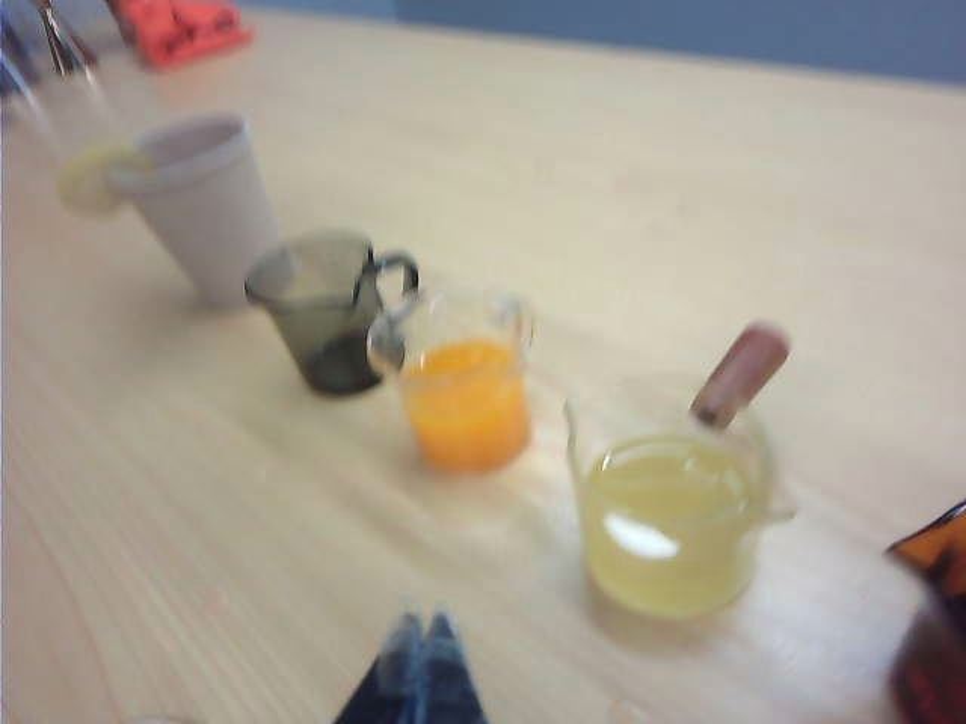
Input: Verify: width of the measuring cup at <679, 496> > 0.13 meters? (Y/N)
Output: N.
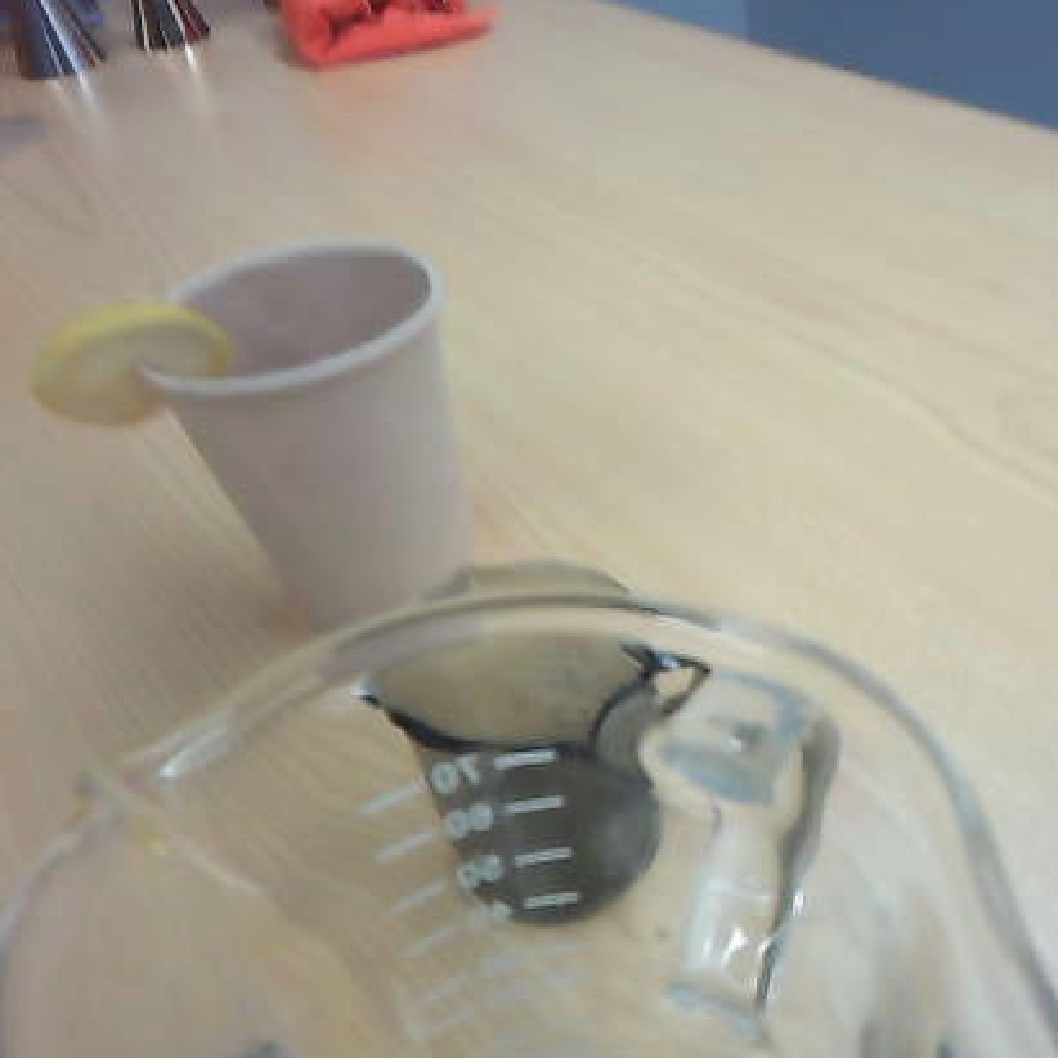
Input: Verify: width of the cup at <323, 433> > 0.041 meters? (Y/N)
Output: Y.
